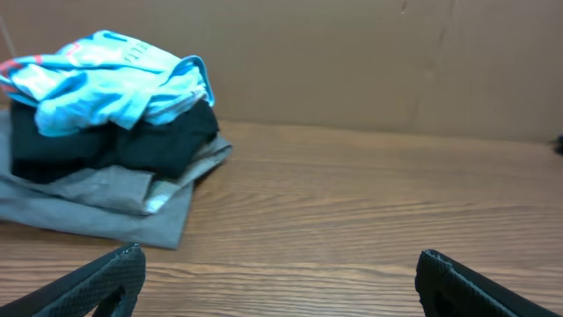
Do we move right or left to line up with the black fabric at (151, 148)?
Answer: left
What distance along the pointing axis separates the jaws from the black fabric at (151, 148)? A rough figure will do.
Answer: 8 in
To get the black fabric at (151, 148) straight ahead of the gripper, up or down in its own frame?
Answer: down
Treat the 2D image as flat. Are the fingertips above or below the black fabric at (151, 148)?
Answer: below
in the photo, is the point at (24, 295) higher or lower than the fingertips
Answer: lower
